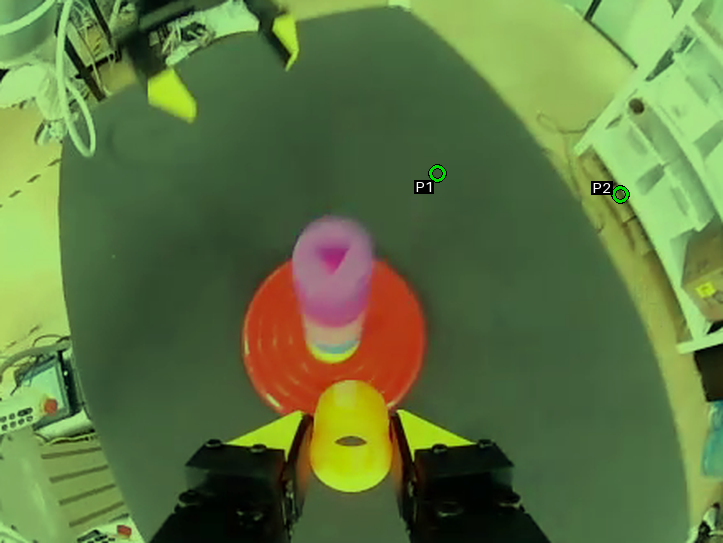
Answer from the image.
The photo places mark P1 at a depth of 15.8 in.
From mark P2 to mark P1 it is 57.9 in.
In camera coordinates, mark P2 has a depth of 50.9 in.
